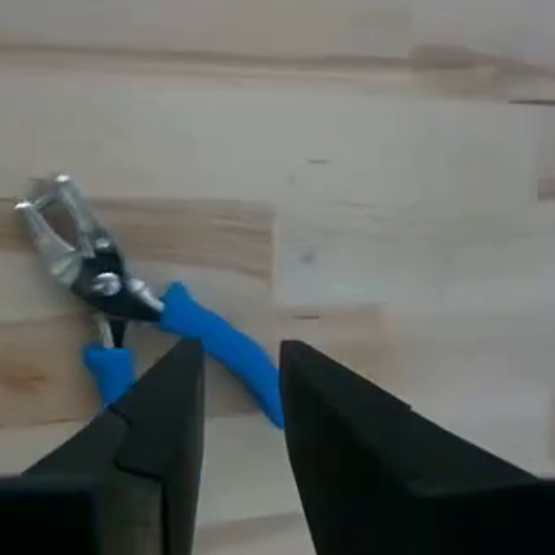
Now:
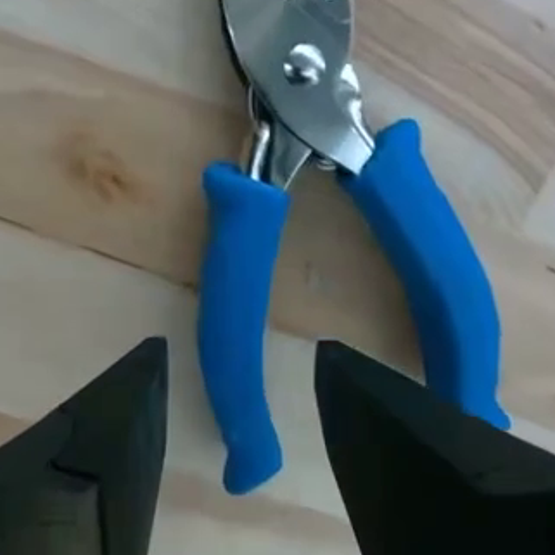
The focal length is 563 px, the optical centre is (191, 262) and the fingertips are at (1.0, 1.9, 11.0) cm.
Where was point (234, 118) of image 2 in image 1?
[84, 316]
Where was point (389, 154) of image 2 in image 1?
[171, 305]
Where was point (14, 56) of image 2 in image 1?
out of view
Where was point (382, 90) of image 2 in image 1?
[160, 267]
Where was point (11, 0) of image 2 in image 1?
out of view
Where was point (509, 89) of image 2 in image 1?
[226, 237]
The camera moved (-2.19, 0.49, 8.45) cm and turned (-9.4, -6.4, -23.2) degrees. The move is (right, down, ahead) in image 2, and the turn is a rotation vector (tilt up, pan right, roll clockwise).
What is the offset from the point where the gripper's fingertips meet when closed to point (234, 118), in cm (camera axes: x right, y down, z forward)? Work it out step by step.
Match in image 1: (84, 316)
Lens distortion: small
Corrected for the turn = (84, 316) rotated by (9.4, 6.4, 23.2) degrees = (152, 192)
Parallax in x = 152 - 234 = -82 px
Pixels from centre = 152 - 191 = -39 px
Depth = (focal length * move right - pixels from centre * move ahead) / parallax = (563 * (-2.19) - (-39) * 8.45) / (-82) = (-1232.97 - (-329.55)) / (-82) = -903.42 / (-82) = 11.0 cm
Right of the camera = (x - centre x) * depth / focal length = (234 - 191) * 11.0 / 563 = 0.8 cm
Down from the camera = (y - centre y) * depth / focal length = (118 - 262) * 11.0 / 563 = -2.8 cm
From the fingertips = (right, down, depth) - fingertips = (0.8, -2.8, 11.0) - (1.0, 1.9, 11.0) = (-0.2, -4.7, 0.0) cm
Would the fingertips close on that exact spot? no
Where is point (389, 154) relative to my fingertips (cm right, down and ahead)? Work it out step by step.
Match in image 1: (171, 305)
Lens distortion: small
Corrected for the turn = (171, 305) rotated by (9.4, 6.4, 23.2) degrees = (236, 216)
Parallax in x = 236 - 389 = -153 px
Pixels from centre = 236 - 191 = 45 px
Depth = (focal length * move right - pixels from centre * move ahead) / parallax = (563 * (-2.19) - 45 * 8.45) / (-153) = (-1232.97 - 380.25) / (-153) = -1613.22 / (-153) = 10.5 cm
Right of the camera = (x - centre x) * depth / focal length = (389 - 191) * 10.5 / 563 = 3.7 cm
Down from the camera = (y - centre y) * depth / focal length = (154 - 262) * 10.5 / 563 = -2.0 cm
From the fingertips = (right, down, depth) - fingertips = (3.7, -2.0, 10.5) - (1.0, 1.9, 11.0) = (2.7, -3.9, -0.5) cm
Would the fingertips close on that exact spot? no
